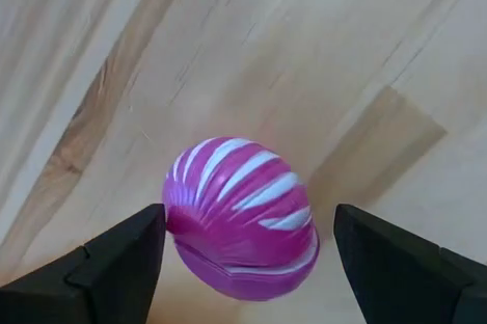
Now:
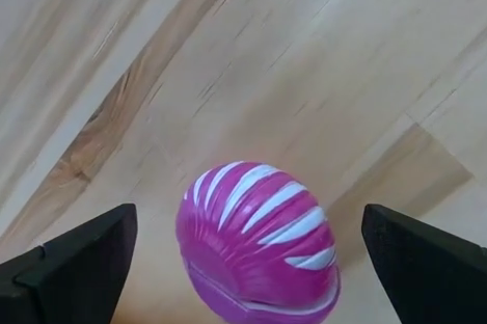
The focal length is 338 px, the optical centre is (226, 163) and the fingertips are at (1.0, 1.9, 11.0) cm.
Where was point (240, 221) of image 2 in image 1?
[215, 191]
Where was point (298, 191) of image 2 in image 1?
[268, 159]
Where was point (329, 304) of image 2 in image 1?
[310, 261]
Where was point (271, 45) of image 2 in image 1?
[238, 25]
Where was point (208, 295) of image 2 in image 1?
[193, 264]
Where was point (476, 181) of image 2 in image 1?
[450, 136]
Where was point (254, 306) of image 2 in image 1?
[237, 270]
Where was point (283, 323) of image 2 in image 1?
[267, 283]
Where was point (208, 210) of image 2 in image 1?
[186, 185]
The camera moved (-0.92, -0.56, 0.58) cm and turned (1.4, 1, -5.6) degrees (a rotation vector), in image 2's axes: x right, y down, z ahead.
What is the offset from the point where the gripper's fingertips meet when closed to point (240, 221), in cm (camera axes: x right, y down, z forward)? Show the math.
In image 1: (215, 191)
Lens distortion: small
Corrected for the turn = (215, 191) rotated by (-1.4, -1, 5.6) degrees = (206, 198)
Disparity in x = 206 - 240 = -34 px
Pixels from centre = 206 - 226 = -20 px
Depth = (focal length · move right - pixels from centre · move ahead) / disparity = (338 · (-0.92) - (-20) · 0.58) / (-34) = (-310.96 - (-11.6)) / (-34) = -299.36 / (-34) = 8.8 cm
Right of the camera = (x - centre x) · depth / focal length = (240 - 226) · 8.8 / 338 = 0.4 cm
Down from the camera = (y - centre y) · depth / focal length = (221 - 163) · 8.8 / 338 = 1.5 cm
Offset = (right, down, depth) - fingertips = (0.4, 1.5, 8.8) - (1.0, 1.9, 11.0) = (-0.6, -0.4, -2.2) cm
Is that point where the fingertips would close? maybe
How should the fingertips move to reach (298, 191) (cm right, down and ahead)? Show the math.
In image 1: (268, 159)
Lens distortion: small
Corrected for the turn = (268, 159) rotated by (-1.4, -1, 5.6) degrees = (262, 171)
Disparity in x = 262 - 298 = -36 px
Pixels from centre = 262 - 226 = 36 px
Depth = (focal length · move right - pixels from centre · move ahead) / disparity = (338 · (-0.92) - 36 · 0.58) / (-36) = (-310.96 - 20.88) / (-36) = -331.84 / (-36) = 9.2 cm
Right of the camera = (x - centre x) · depth / focal length = (298 - 226) · 9.2 / 338 = 2.0 cm
Down from the camera = (y - centre y) · depth / focal length = (191 - 163) · 9.2 / 338 = 0.8 cm
Offset = (right, down, depth) - fingertips = (2.0, 0.8, 9.2) - (1.0, 1.9, 11.0) = (1.0, -1.1, -1.8) cm
Is that point where the fingertips would close? maybe
